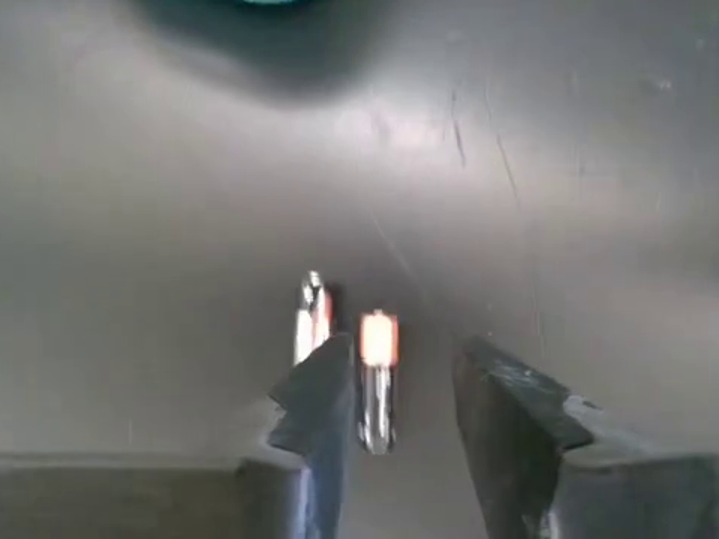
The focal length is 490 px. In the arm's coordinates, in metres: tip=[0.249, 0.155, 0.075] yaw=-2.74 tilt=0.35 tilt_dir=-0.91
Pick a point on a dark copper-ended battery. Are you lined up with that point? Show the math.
Dark copper-ended battery: at (379, 375)
Spot straight below the gripper: (396, 315)
Error right in the image ≈ -0.006 m
Error up in the image ≈ -0.022 m
Image right, in the arm's axes = (cos(yaw), sin(yaw)) = (cos(-2.74), sin(-2.74)) = (-0.920, -0.391)
Image up, in the arm's axes = (-sin(yaw), cos(yaw)) = (0.391, -0.920)
Move = error right * image right + error up * image up = -0.006 * (-0.920, -0.391) + (-0.022) * (0.391, -0.920) = (-0.003, 0.023) m
Target = tip + move = (0.249, 0.155) + (-0.003, 0.023) = (0.246, 0.178) m
Length of the move = sqrt((-0.003)^2 + 0.023^2) = 0.023 m
Lined up (within 0.02 m)? 0.023 >= 0.02, so no
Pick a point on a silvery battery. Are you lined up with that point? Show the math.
Silvery battery: at (312, 318)
Spot straight below the gripper: (396, 315)
Error right in the image ≈ -0.032 m
Error up in the image ≈ -0.001 m
Image right, in the arm's axes = (cos(yaw), sin(yaw)) = (cos(-2.74), sin(-2.74)) = (-0.920, -0.391)
Image up, in the arm's axes = (-sin(yaw), cos(yaw)) = (0.391, -0.920)
Move = error right * image right + error up * image up = -0.032 * (-0.920, -0.391) + (-0.001) * (0.391, -0.920) = (0.029, 0.013) m
Target = tip + move = (0.249, 0.155) + (0.029, 0.013) = (0.278, 0.168) m
Length of the move = sqrt(0.029^2 + 0.013^2) = 0.032 m
Lined up (within 0.02 m)? 0.032 >= 0.02, so no
